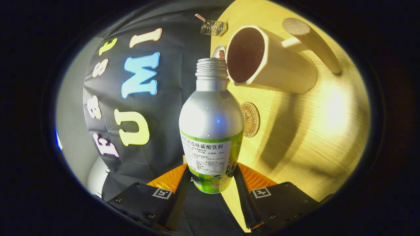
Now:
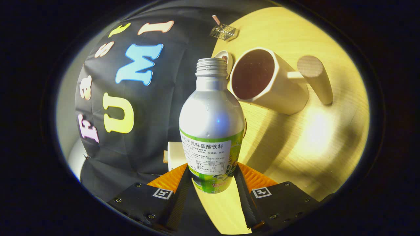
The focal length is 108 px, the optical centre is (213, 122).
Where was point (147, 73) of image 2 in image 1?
[151, 83]
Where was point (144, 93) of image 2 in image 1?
[154, 103]
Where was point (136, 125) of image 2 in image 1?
[152, 135]
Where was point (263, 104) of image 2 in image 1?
[268, 83]
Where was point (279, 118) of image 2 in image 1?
[290, 99]
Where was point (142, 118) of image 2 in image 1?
[157, 128]
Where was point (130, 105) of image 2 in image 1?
[142, 116]
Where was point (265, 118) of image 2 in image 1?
[276, 102]
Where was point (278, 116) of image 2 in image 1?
[289, 97]
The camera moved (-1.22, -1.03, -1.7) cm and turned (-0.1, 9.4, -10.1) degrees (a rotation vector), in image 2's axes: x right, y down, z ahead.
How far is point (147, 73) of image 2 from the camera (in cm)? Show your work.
Same point in image 1: (151, 83)
Lens distortion: too large to triangulate
Depth ≈ 50.8 cm
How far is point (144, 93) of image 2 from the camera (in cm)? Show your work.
Same point in image 1: (154, 103)
Lens distortion: too large to triangulate
Depth ≈ 55.0 cm
